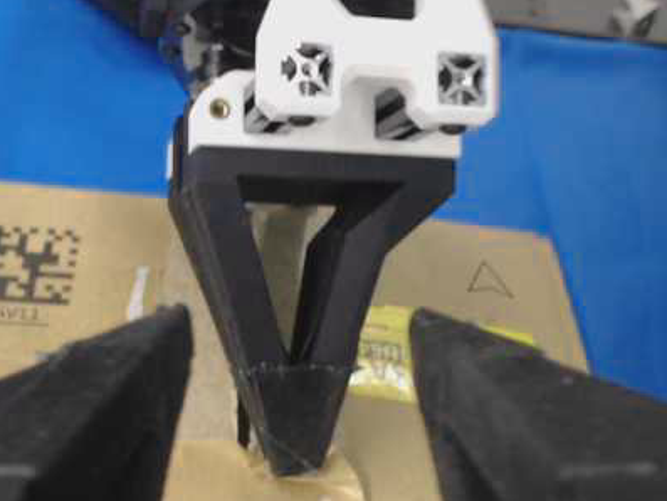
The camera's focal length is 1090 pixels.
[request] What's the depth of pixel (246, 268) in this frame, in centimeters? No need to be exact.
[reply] Its depth is about 24 cm.
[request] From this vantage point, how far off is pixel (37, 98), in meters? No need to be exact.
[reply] The depth is 0.54 m.
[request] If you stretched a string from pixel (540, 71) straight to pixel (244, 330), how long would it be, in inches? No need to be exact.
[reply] Close to 17 in.
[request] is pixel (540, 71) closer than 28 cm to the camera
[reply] Nope
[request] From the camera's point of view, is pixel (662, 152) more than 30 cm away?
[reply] Yep
